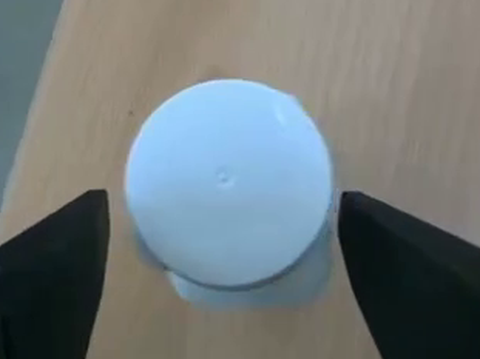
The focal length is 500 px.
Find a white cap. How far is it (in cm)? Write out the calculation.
Location: (229, 173)
Opposite edges: (125, 183), (334, 183)
Apparent size = 334 - 125 = 209 px
Actual size ≈ 3.8 cm
Distance = focal length × actual size / apparent size = 500 × 3.8 / 209 = 9.1 cm
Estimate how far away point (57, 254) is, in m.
0.07
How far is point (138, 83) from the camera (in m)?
0.19
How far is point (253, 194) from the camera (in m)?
0.09
